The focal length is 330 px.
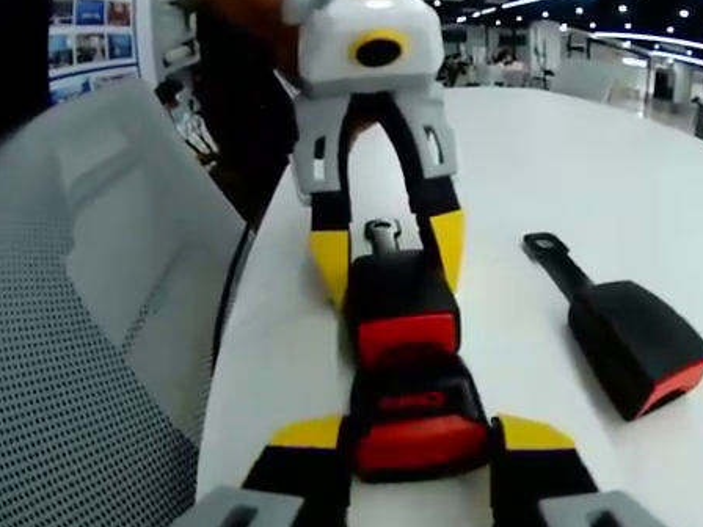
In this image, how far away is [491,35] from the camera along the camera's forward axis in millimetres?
4501

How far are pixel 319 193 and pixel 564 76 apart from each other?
177.0 cm

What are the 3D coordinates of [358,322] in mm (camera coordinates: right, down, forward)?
(3, 25, 141)

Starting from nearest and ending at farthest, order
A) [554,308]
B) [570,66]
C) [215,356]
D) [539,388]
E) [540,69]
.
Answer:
1. [539,388]
2. [554,308]
3. [215,356]
4. [570,66]
5. [540,69]

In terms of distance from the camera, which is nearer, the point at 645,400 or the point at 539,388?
the point at 645,400

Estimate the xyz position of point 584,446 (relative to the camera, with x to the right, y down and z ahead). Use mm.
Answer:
(90, 74, 93)

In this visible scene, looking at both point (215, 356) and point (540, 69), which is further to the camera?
point (540, 69)

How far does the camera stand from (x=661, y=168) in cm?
32.8

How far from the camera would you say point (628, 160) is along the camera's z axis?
0.36 m

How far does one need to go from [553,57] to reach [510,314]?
6397 mm

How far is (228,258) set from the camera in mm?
267

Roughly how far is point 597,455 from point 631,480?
0.02 m

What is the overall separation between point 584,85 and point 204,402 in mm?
1730

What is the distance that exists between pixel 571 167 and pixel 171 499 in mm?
500

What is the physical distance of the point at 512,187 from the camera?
305mm

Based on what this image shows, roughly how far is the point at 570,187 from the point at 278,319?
315 mm

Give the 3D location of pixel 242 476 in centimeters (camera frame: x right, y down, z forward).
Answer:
(-5.1, 8.8, 11.5)

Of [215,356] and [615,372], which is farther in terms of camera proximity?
[215,356]

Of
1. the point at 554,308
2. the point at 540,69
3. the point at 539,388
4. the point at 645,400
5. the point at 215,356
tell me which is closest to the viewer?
the point at 645,400

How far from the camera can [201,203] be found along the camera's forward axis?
262 millimetres

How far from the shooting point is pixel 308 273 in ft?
0.77

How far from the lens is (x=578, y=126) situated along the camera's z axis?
1.803ft

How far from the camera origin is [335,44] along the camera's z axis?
0.435 feet
